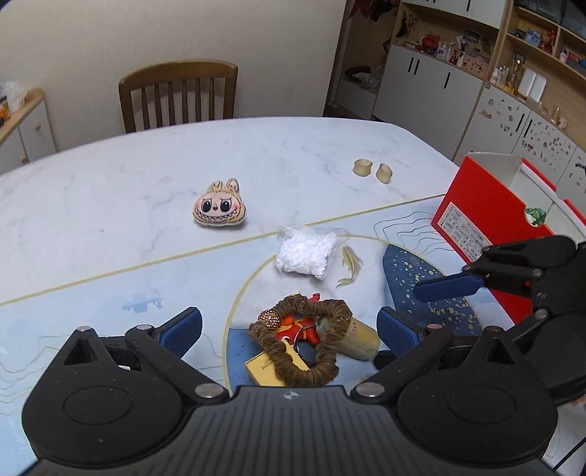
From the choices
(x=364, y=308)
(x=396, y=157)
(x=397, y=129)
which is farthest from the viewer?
(x=397, y=129)

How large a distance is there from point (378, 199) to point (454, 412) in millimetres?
336

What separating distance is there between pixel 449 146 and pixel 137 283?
2.325 meters

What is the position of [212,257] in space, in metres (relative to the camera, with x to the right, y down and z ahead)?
(-0.071, 0.012, 0.247)

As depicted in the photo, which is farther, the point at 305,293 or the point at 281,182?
the point at 281,182

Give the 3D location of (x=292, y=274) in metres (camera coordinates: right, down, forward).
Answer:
(0.002, 0.027, 0.247)

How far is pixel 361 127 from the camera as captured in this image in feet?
1.767

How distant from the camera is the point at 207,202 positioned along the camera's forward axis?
26.1 cm

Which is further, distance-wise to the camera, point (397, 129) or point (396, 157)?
point (397, 129)

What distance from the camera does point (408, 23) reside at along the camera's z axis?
1.786 meters

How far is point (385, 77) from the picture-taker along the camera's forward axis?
216.0 centimetres

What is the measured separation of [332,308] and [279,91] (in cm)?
122.9

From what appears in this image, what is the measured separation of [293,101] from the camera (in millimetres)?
1210

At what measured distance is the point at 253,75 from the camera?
1025 mm

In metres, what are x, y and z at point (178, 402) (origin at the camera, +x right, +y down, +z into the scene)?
(-0.026, 0.037, 0.052)

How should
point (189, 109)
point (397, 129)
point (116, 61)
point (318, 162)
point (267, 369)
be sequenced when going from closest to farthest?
1. point (267, 369)
2. point (318, 162)
3. point (397, 129)
4. point (116, 61)
5. point (189, 109)

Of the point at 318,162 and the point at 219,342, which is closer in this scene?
the point at 219,342

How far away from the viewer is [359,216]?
1.055ft

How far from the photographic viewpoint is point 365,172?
389 mm

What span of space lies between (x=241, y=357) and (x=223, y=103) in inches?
40.89

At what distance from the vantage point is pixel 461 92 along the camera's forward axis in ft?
5.139

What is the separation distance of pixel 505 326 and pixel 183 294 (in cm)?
33.9

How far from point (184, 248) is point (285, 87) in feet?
3.798
